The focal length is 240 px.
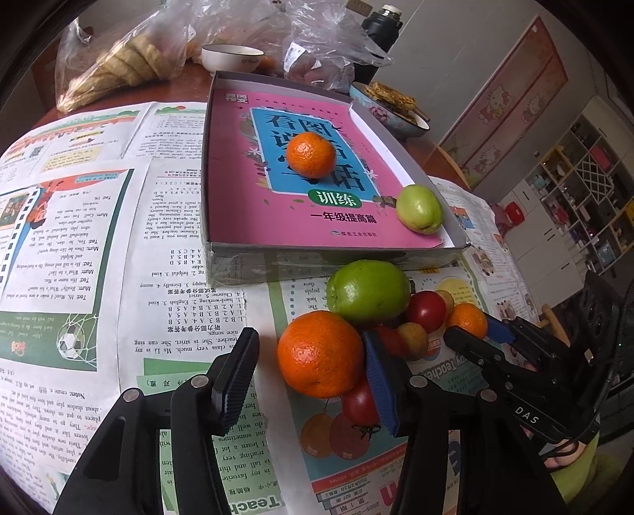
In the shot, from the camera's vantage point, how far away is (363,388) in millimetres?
109

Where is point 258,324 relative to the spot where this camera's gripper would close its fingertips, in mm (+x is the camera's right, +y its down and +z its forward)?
(-29, -5, 1)

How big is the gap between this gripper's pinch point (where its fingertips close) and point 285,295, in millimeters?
31

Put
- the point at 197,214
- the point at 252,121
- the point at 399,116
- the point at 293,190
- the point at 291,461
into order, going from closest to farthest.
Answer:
the point at 291,461 → the point at 197,214 → the point at 293,190 → the point at 252,121 → the point at 399,116

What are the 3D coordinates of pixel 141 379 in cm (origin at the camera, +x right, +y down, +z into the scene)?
(-8.5, 5.4, 9.1)

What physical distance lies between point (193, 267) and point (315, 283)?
3.07 inches

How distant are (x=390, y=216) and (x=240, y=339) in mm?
175

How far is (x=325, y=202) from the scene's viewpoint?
0.631 feet

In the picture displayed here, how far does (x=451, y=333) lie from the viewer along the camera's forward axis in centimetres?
16.4

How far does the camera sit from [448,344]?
16.7 centimetres

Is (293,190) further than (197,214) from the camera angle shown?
Yes

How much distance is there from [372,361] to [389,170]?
252 millimetres

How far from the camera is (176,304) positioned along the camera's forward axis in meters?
0.119

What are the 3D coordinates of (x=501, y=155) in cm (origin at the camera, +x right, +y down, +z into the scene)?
(170.7, -103.9, 152.9)

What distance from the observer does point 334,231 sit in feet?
0.583

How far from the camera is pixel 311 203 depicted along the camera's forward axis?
18.6cm

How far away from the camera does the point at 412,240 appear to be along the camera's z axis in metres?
0.210

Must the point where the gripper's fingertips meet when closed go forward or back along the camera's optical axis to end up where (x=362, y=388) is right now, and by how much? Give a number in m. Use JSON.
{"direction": "back", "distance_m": 0.021}

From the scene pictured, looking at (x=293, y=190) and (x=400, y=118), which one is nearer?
(x=293, y=190)

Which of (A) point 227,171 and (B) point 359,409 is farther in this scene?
(A) point 227,171

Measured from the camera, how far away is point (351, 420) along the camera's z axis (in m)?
0.111

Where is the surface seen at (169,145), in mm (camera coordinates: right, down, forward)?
(-134, -117, 179)

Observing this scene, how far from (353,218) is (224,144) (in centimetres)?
13.3

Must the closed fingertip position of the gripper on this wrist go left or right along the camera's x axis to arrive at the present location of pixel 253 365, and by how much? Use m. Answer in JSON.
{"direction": "left", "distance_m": 0.026}

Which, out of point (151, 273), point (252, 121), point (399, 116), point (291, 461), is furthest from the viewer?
point (399, 116)

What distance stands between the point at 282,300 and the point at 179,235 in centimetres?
8.0

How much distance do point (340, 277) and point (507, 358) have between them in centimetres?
24.7
